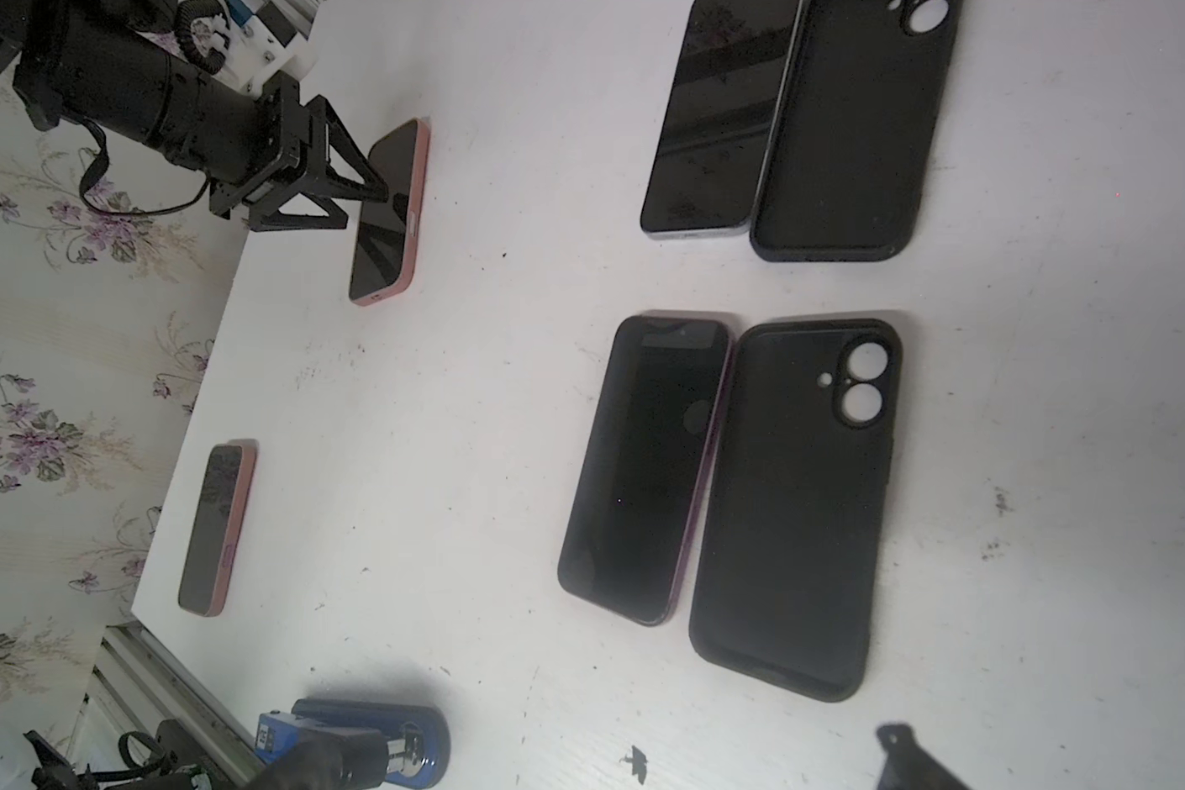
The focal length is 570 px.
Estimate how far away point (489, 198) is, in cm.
42.5
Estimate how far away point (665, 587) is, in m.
0.274
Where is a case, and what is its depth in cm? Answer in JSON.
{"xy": [780, 622], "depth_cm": 24.4}
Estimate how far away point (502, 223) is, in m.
0.410
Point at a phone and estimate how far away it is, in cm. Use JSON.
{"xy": [628, 527], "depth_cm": 29.2}
